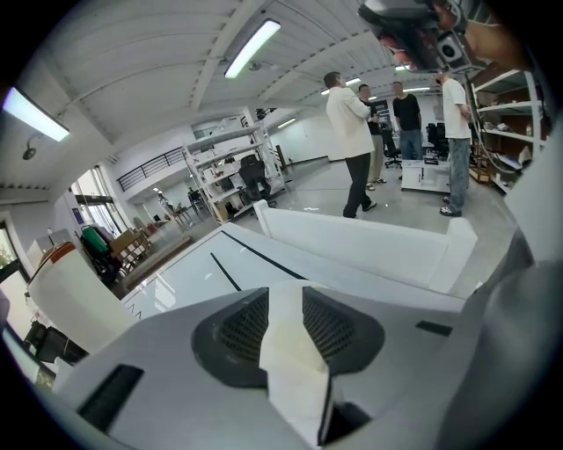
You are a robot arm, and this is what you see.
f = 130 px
The estimated depth of the surface at (375,176) from the camera is 229 cm.
From the camera's viewpoint, the farther of the surface at (398,173) and the surface at (216,265) is the surface at (398,173).
From where the picture was taken, the surface at (405,203) is about 155 cm away.
In camera coordinates, the surface at (251,179) has a depth of 233 cm.
The estimated depth of the surface at (165,253) from the camera is 212 cm.
Measured from the camera, the surface at (186,262) is 34 cm away.
